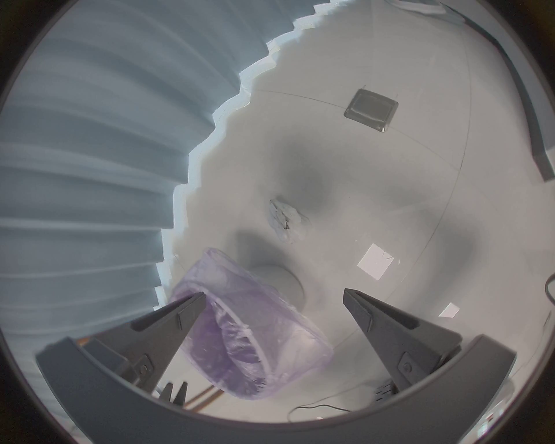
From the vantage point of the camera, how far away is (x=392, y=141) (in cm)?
27.4

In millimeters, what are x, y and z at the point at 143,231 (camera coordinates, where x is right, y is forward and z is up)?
(-607, 542, -40)

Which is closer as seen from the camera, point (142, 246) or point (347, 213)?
point (347, 213)

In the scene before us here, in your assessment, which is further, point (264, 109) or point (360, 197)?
point (264, 109)

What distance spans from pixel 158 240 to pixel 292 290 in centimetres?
65.9

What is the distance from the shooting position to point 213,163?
1.645 feet

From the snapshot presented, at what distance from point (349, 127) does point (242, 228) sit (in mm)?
403

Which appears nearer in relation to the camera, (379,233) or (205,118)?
(379,233)

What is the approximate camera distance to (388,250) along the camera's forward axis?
28.4 centimetres

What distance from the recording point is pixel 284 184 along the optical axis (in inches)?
15.35

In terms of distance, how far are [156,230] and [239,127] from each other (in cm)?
59.8

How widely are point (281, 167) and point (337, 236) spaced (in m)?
0.230

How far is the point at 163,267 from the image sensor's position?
663 mm

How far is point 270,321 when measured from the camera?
164 millimetres

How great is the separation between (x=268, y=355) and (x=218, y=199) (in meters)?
0.459

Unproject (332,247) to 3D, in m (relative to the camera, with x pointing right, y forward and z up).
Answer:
(0.131, 0.340, -0.058)

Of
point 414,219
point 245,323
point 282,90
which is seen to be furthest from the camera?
point 282,90

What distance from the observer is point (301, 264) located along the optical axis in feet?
1.214

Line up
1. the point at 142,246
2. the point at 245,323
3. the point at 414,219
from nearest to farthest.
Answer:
the point at 245,323 < the point at 414,219 < the point at 142,246

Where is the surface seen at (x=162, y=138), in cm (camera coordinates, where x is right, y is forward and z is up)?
(-40.8, 40.9, 29.8)

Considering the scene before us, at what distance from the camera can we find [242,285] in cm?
20.4

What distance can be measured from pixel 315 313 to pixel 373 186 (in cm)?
34.5

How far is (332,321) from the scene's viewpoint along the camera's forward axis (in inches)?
13.01
